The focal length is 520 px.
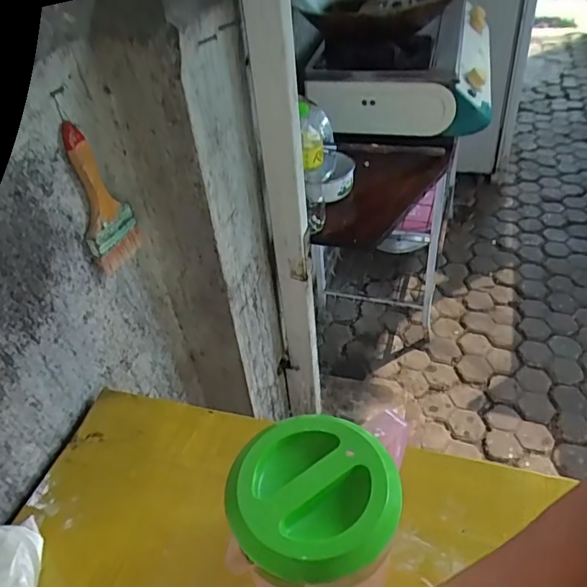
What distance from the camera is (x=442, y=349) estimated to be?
1.667 metres

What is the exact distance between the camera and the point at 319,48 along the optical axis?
3.846ft

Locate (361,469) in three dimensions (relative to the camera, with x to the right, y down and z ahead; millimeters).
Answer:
(55, 141, 422)

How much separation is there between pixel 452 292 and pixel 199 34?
1.455 metres

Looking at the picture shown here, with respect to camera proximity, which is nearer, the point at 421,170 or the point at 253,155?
the point at 253,155

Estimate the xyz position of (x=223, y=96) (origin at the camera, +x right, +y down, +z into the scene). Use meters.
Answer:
(-0.097, -0.273, 0.730)

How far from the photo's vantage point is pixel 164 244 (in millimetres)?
811

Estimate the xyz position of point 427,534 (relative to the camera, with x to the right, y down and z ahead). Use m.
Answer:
(0.134, 0.240, 0.523)

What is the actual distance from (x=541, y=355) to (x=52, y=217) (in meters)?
1.482

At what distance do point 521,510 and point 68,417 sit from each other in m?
0.546

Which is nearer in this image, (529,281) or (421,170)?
(421,170)

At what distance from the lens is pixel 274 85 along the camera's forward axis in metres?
0.768

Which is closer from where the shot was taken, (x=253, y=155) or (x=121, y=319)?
(x=121, y=319)

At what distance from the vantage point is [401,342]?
5.601 feet

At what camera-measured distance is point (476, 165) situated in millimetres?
2164

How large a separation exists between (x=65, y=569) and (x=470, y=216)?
1879mm

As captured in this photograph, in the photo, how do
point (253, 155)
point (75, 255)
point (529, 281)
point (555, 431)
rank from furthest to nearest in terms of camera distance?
point (529, 281), point (555, 431), point (253, 155), point (75, 255)

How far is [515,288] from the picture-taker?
6.001ft

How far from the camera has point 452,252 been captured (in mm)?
2185

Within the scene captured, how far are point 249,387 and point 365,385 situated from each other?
1.884 feet

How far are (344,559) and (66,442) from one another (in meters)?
0.447

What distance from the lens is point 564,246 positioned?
1967 mm

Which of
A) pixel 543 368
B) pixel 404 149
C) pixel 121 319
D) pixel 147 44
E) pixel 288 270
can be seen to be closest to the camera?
pixel 147 44
